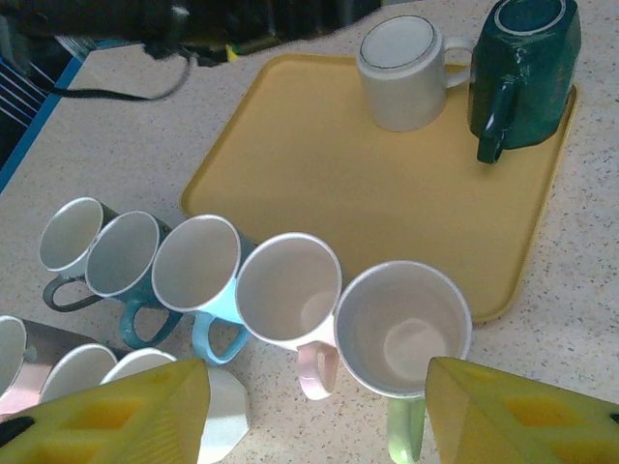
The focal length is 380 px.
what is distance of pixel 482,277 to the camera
I'd estimate 31.8 cm.
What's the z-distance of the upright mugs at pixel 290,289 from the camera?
That's 33.7 cm.
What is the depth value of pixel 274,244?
It's roughly 28.6 cm from the lens.
